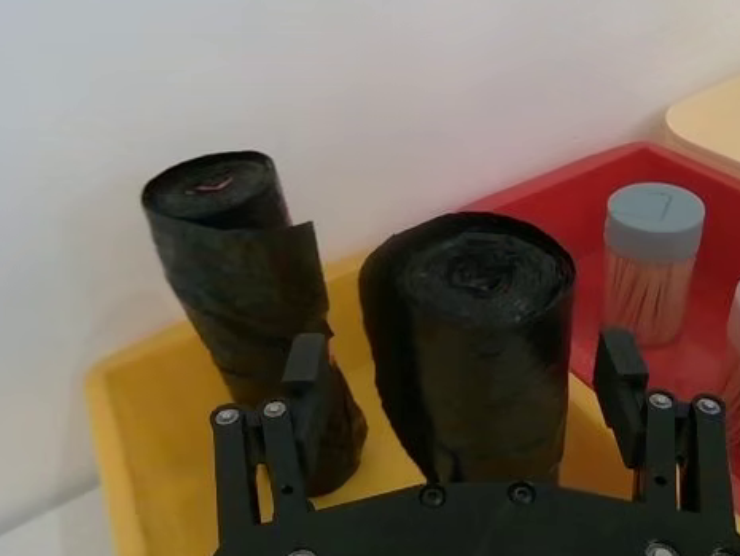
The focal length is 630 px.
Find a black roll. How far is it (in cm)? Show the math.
Location: (465, 292)
Endpoints: (373, 347), (568, 347)
Size in pixels = 568 − 373 = 195 px
Physical size ≈ 5.2 cm
Distance = focal length × physical size ÷ size in pixels = 630 × 5.2 ÷ 195 = 16.8 cm
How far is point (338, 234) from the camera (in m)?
0.332
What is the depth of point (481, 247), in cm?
17.0
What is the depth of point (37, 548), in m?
0.297
